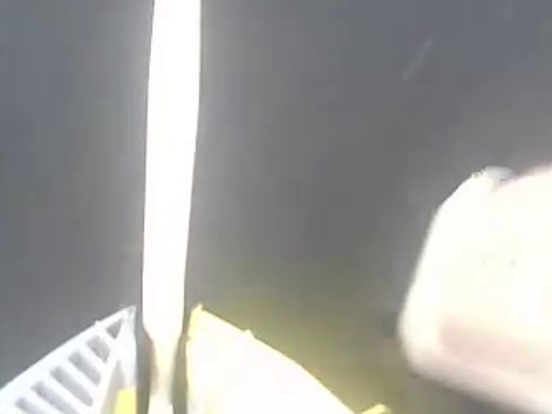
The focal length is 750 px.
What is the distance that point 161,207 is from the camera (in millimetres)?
132

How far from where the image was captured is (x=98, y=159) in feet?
0.831

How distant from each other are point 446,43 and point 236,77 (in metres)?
0.083

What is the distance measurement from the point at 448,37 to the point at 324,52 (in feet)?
0.165

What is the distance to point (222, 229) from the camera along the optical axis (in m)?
0.263

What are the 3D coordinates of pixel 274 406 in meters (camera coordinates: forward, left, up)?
(0.107, 0.000, -0.028)

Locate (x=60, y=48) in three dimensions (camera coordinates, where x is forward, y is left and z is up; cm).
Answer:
(25.4, 7.3, 5.4)

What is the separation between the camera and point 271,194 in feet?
0.881

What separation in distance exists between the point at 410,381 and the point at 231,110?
0.386 feet

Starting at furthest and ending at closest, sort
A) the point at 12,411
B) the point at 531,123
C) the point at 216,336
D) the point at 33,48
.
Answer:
the point at 531,123, the point at 33,48, the point at 216,336, the point at 12,411

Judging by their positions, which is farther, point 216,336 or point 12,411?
point 216,336

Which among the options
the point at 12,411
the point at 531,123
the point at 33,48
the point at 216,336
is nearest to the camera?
the point at 12,411

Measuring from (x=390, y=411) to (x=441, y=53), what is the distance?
134mm

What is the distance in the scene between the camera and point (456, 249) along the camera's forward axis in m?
0.274

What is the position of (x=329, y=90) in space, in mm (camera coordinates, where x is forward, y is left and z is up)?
(278, -19, 43)

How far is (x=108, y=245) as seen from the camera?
0.252 metres

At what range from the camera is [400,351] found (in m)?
0.277

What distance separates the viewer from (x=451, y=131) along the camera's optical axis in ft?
0.951

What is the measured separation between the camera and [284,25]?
0.275m

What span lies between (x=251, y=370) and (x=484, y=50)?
8.49 inches

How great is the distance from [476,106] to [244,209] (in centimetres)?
9.9

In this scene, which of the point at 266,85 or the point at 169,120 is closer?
the point at 169,120
